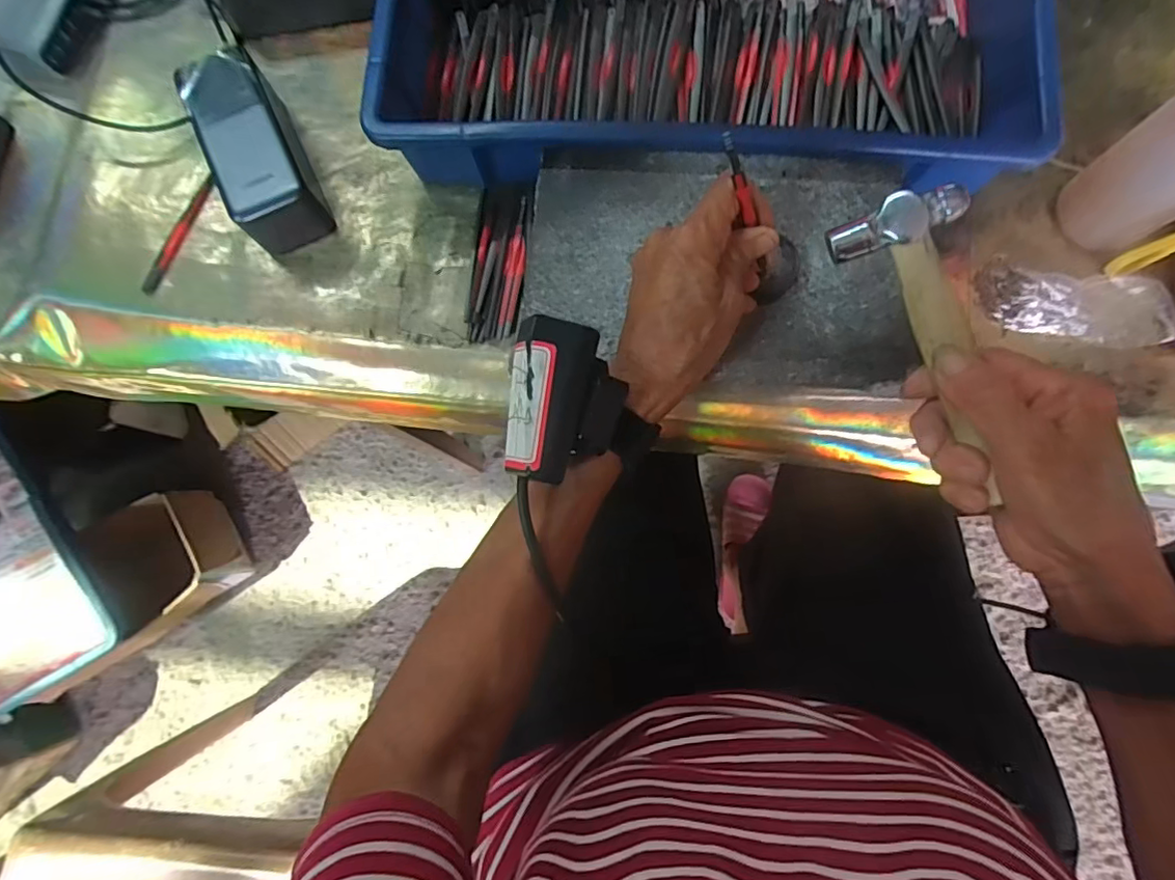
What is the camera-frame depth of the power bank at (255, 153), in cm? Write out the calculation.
Edges: (210, 53), (296, 250)
True span across the line of sight ≈ 15.4 cm
Span in the image = √((296 - 210)² + (250 - 53)²) = 215 px
Focal length ≈ 580 px
Distance = focal length · true span / span in the image = 580 · 15.4 / 215 = 41.5 cm
